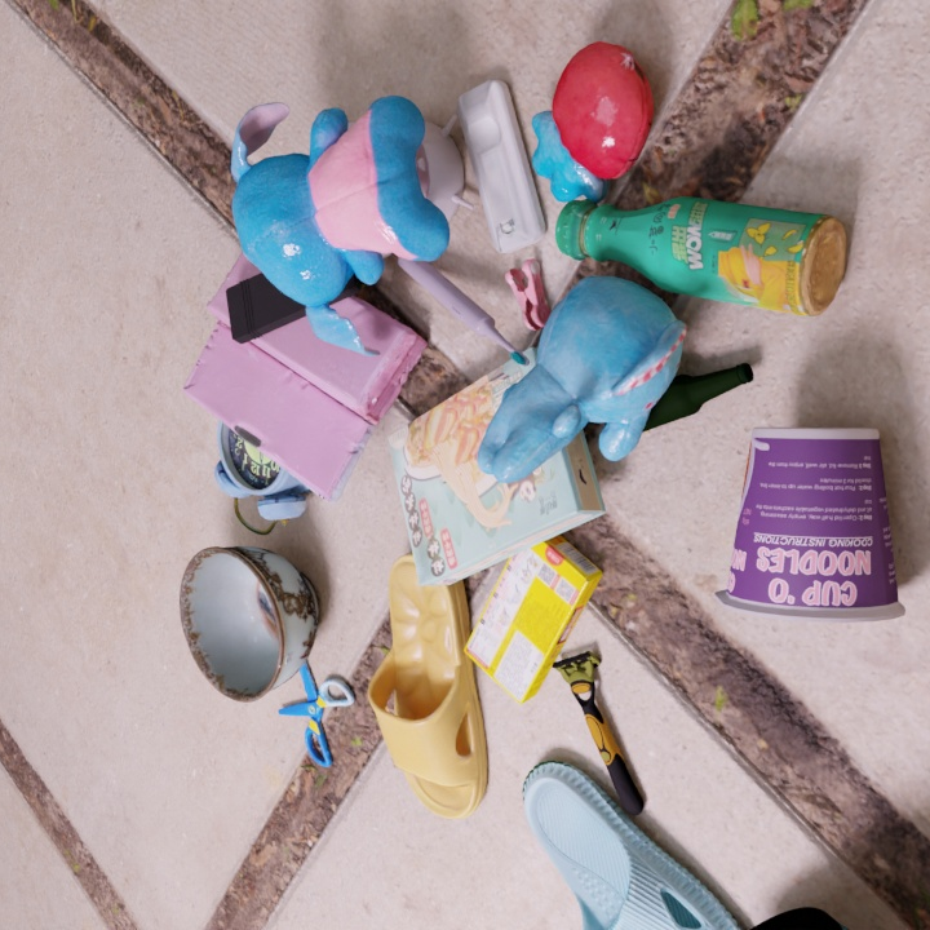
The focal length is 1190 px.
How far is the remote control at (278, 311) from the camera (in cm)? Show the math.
Edges: (232, 336), (357, 279)
Actual size across the line of sight: about 12.6 cm
Apparent size = sqrt((357 - 232)^2 + (336 - 279)^2) = 137 px
Distance = focal length * actual size / apparent size = 1190 * 12.6 / 137 = 109.4 cm
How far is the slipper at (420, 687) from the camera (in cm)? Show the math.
Edges: (407, 554), (442, 816)
Actual size across the line of sight: about 24.6 cm
Apparent size = sqrt((442 - 407)^2 + (816 - 554)^2) = 264 px
Distance = focal length * actual size / apparent size = 1190 * 24.6 / 264 = 110.9 cm
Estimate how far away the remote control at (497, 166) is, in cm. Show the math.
Edges: (477, 86), (523, 249)
Actual size across the line of sight: about 13.7 cm
Apparent size = sqrt((523 - 477)^2 + (249 - 86)^2) = 169 px
Distance = focal length * actual size / apparent size = 1190 * 13.7 / 169 = 96.5 cm
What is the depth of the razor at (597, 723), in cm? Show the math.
Edges: (568, 656), (642, 811)
Actual size across the line of sight: about 14.6 cm
Apparent size = sqrt((642 - 568)^2 + (811 - 656)^2) = 172 px
Distance = focal length * actual size / apparent size = 1190 * 14.6 / 172 = 101.0 cm
